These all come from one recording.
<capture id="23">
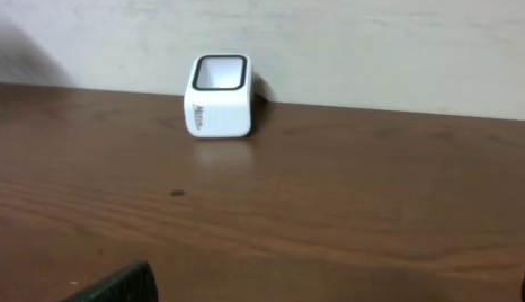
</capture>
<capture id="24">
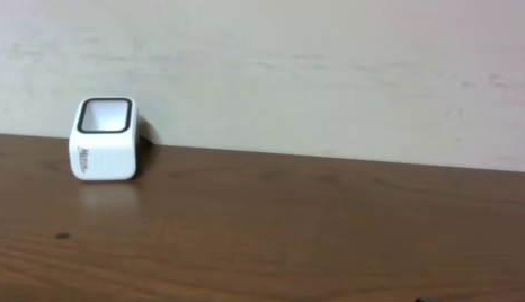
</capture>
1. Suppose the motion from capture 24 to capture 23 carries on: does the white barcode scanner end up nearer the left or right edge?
Right
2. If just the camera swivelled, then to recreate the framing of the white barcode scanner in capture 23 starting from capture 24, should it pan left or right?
Left
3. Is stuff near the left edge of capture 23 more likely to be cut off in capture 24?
Yes
